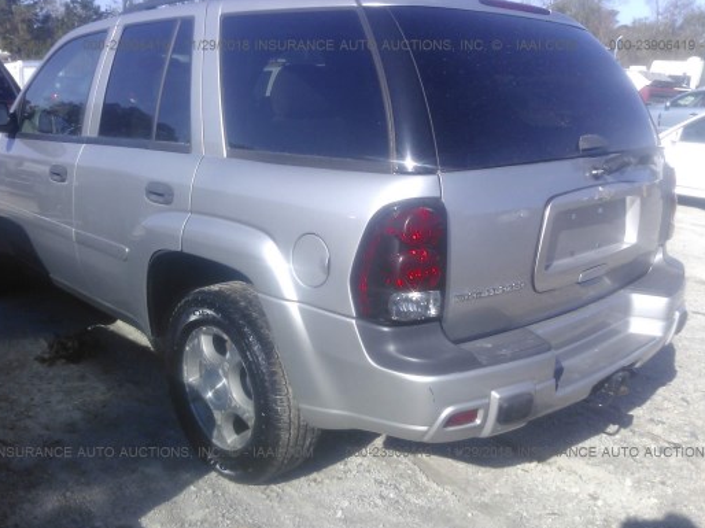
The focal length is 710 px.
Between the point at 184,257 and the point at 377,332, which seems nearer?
the point at 377,332

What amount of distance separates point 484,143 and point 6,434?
2618 mm

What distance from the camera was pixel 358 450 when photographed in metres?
3.36

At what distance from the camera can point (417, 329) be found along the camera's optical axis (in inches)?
92.8

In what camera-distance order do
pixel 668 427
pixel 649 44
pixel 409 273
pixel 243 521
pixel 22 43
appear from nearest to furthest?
pixel 409 273, pixel 243 521, pixel 668 427, pixel 649 44, pixel 22 43

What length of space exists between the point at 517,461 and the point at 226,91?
2097 millimetres

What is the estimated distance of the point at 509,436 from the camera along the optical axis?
349 centimetres

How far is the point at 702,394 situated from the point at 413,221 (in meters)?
2.68

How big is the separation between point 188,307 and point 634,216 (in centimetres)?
194

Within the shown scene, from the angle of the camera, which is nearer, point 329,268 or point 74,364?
point 329,268

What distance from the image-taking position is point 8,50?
50642 mm

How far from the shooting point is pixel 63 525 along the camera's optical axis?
106 inches

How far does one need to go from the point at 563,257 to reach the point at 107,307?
7.82ft

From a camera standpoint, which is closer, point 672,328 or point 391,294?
point 391,294

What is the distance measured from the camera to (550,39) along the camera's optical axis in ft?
9.87

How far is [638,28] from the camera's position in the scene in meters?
58.8

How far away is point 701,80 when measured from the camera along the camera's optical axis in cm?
2921

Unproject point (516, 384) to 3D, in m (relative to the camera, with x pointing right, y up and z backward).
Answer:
(0.55, -0.41, -2.40)

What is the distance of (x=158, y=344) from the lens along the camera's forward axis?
11.1 ft

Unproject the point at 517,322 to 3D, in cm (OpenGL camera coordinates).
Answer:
(61, -22, -263)

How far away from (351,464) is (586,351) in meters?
1.17

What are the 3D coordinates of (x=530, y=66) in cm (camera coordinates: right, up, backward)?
(69, 77, -281)

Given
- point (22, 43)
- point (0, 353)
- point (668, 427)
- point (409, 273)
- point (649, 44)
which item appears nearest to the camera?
point (409, 273)
